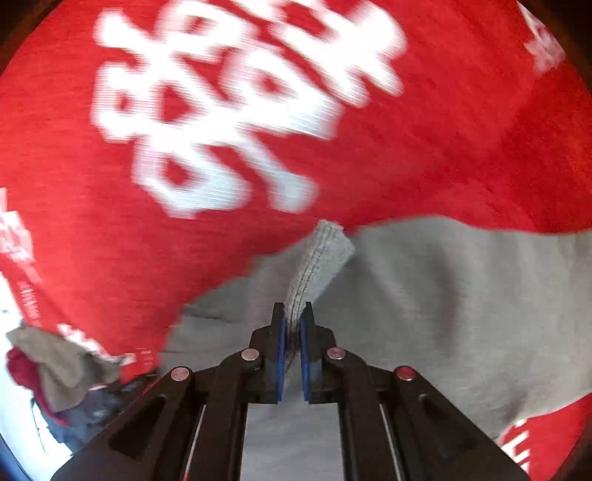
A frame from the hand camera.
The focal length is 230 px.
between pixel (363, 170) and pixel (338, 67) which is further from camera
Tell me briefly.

For pixel (363, 170) versus pixel (338, 67), the deeper object is pixel (363, 170).

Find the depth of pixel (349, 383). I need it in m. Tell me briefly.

The z-distance from the camera to pixel (349, 383) is 0.061 meters.

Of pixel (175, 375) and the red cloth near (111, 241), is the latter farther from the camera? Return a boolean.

True

